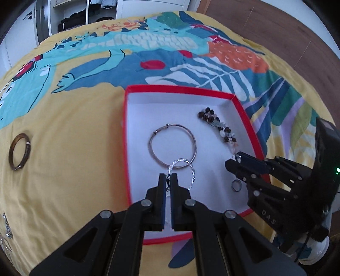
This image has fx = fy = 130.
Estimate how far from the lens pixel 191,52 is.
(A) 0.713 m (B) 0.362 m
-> (B) 0.362 m
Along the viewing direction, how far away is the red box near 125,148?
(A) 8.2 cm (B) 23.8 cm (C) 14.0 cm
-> (C) 14.0 cm
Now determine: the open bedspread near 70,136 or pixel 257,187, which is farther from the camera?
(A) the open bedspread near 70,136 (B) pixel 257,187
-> (A) the open bedspread near 70,136
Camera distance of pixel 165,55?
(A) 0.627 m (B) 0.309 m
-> (B) 0.309 m
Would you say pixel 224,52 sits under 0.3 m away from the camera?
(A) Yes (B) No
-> (B) No
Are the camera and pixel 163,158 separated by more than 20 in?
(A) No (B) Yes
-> (A) No
